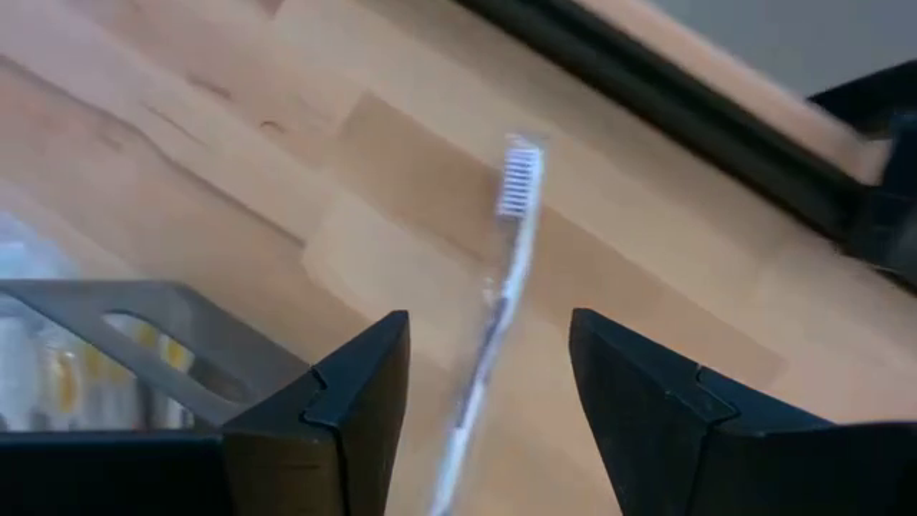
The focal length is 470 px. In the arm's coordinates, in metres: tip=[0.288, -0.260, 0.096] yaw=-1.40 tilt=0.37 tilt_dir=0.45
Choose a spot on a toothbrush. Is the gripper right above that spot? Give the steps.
Toothbrush: pixel (515, 281)
Spot straight below the gripper: (503, 294)
Gap right in the picture ≈ 0.005 m
Gap up in the picture ≈ 0.005 m
Picture right, in the arm's axes = (cos(yaw), sin(yaw)) = (cos(-1.40), sin(-1.40)) = (0.170, -0.985)
Picture up, in the arm's axes = (-sin(yaw), cos(yaw)) = (0.985, 0.170)
Move = gap right × picture right + gap up × picture up = 0.005 × (0.170, -0.985) + 0.005 × (0.985, 0.170) = (0.006, -0.004) m
New position = tip + move = (0.288, -0.260) + (0.006, -0.004) = (0.294, -0.264) m
Distance to move = √(0.006² + (-0.004)²) = 0.007 m
Lined up (within 0.02 m)? 0.007 < 0.02, so yes
